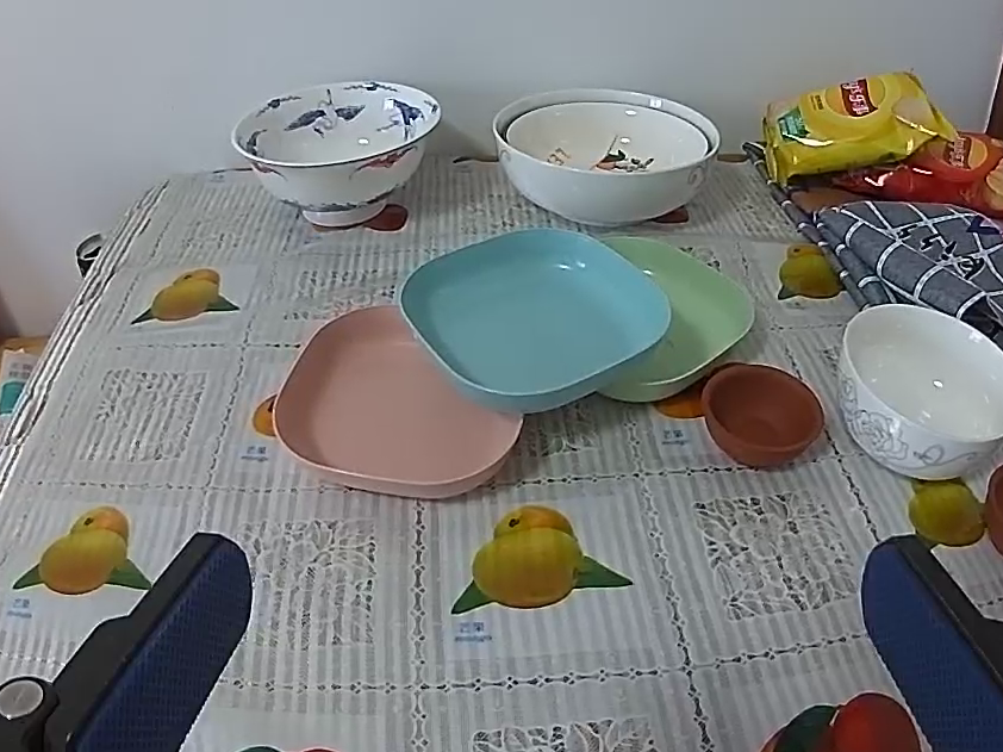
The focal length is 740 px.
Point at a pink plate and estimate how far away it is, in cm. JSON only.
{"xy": [362, 409], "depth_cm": 42.3}
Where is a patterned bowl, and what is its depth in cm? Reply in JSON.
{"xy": [335, 135], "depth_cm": 65.1}
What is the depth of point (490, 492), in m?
0.389
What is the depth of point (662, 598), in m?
0.338
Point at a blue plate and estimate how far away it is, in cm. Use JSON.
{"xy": [527, 317], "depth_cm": 44.9}
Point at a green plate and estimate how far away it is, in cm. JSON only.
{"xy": [712, 312], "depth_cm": 50.2}
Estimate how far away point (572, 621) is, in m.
0.326
